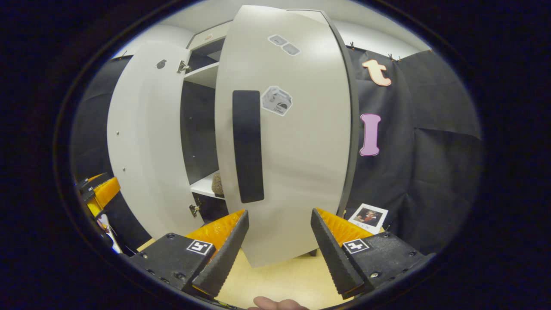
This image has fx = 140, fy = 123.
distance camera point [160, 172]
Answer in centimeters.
The camera is 29.2 cm from point [160, 172].

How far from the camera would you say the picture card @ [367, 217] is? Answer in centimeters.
Roughly 50.9 cm.

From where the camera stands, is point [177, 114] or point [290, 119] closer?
Point [290, 119] is the nearer one.

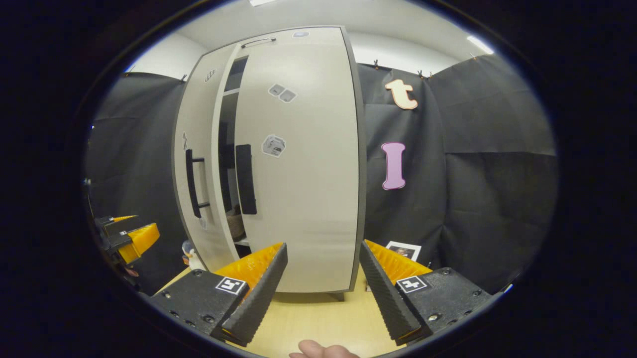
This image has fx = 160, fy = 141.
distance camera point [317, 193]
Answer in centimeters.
The camera is 31.3 cm from point [317, 193].

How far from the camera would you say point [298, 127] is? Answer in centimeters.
Roughly 28.6 cm.

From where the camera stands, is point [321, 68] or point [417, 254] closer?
Point [321, 68] is the nearer one.

